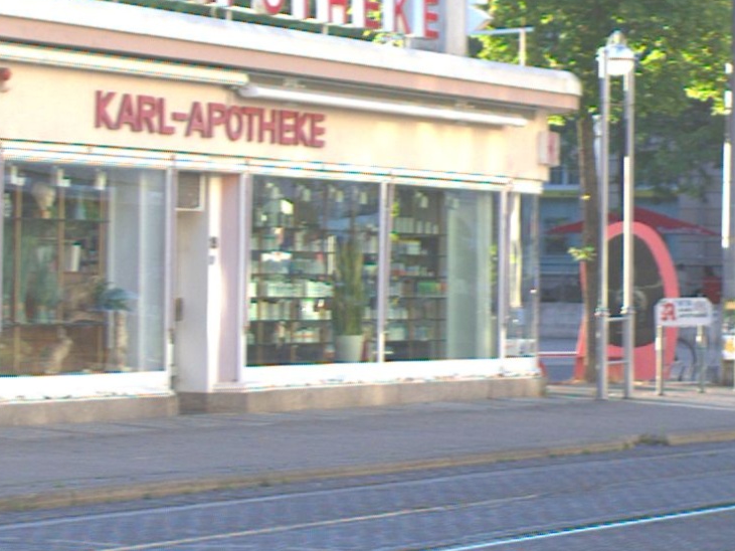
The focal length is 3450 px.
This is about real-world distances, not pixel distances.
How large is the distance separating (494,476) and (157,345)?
34.8 ft

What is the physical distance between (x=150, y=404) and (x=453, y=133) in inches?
301

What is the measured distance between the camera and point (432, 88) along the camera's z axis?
38938mm

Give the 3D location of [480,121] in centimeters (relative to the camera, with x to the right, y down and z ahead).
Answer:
(132, -181, 4065)

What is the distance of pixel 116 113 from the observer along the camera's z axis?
109ft

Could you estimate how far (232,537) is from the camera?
61.0ft

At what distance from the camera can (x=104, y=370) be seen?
109ft

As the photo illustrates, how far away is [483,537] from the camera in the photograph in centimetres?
1874

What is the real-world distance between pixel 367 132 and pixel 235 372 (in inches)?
134

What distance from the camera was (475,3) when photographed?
4218 cm

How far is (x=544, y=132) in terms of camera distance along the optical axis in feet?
139

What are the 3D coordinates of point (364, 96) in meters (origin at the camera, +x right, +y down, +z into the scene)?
(-0.04, -1.96, 37.95)

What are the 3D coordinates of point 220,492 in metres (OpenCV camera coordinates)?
(-0.97, 1.42, 22.78)

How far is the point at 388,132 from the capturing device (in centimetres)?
3849

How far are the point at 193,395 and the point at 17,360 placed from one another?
3.17m

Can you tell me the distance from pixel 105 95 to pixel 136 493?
1145 cm

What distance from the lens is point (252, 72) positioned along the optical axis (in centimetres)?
3558
